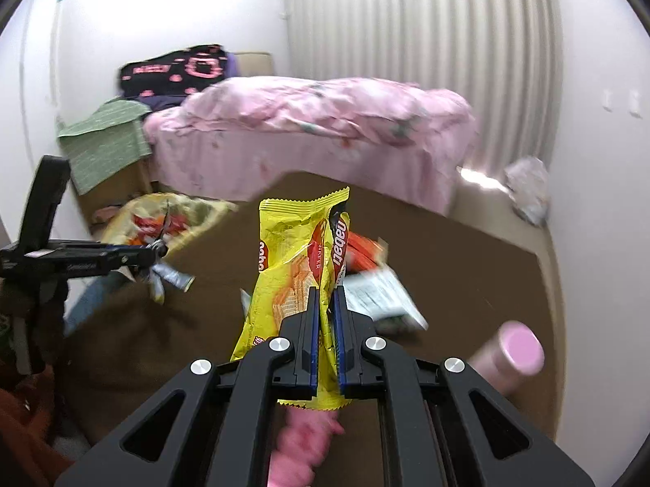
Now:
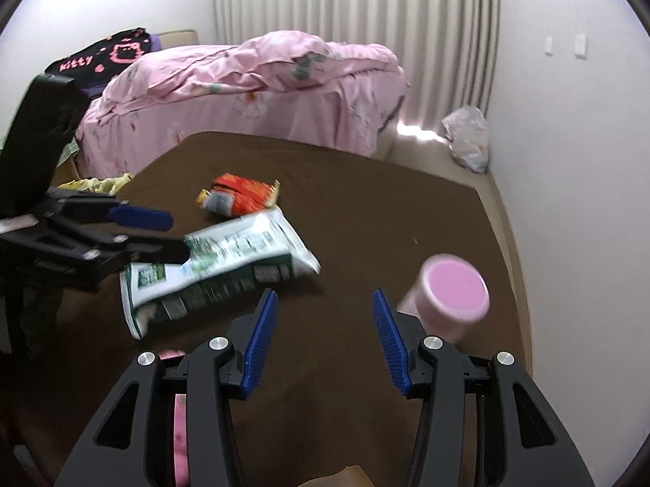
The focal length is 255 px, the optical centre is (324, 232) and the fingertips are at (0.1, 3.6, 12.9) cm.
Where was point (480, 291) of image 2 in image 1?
[538, 354]
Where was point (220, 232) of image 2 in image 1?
[344, 285]
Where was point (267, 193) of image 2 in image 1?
[375, 250]
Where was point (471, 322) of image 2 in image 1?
[531, 375]
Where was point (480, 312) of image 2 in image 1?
[536, 368]
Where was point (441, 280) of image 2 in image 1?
[515, 344]
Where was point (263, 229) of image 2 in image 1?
[379, 285]
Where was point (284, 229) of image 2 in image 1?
[397, 288]
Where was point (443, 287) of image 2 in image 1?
[515, 350]
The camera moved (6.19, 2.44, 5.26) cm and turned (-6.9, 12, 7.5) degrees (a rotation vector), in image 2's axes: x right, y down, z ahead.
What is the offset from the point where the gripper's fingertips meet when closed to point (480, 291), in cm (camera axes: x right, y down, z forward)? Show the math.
Same point in image 1: (538, 354)
Lens distortion: too large to triangulate
Depth by eye ≈ 13.7 cm
Right of the camera ≈ 9.9 cm
Down from the camera ≈ 3.8 cm
Offset = (right, down, depth) - fingertips = (9.9, 3.8, 13.7) - (0.1, 3.6, 12.9) = (9.8, 0.2, 0.8) cm
Between the fingers? no
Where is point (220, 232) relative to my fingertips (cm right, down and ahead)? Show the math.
Same point in image 1: (344, 285)
Lens distortion: too large to triangulate
Depth by eye ≈ 20.4 cm
Right of the camera ≈ -8.9 cm
Down from the camera ≈ 0.0 cm
Offset = (right, down, depth) - fingertips = (-8.9, 0.0, 20.4) - (0.1, 3.6, 12.9) = (-9.0, -3.6, 7.5) cm
Between the fingers? no
